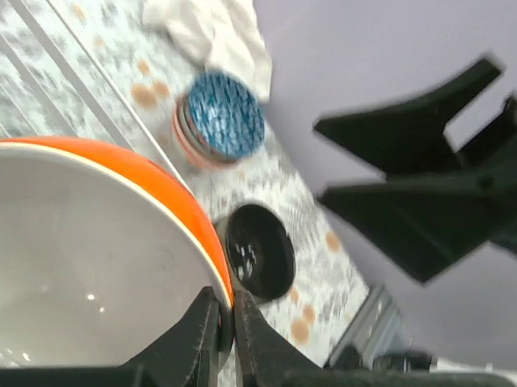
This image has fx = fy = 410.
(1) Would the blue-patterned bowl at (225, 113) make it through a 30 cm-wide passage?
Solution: yes
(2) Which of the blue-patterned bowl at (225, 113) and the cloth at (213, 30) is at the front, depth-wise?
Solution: the blue-patterned bowl
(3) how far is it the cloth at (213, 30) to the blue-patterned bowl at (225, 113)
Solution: 18.5 cm
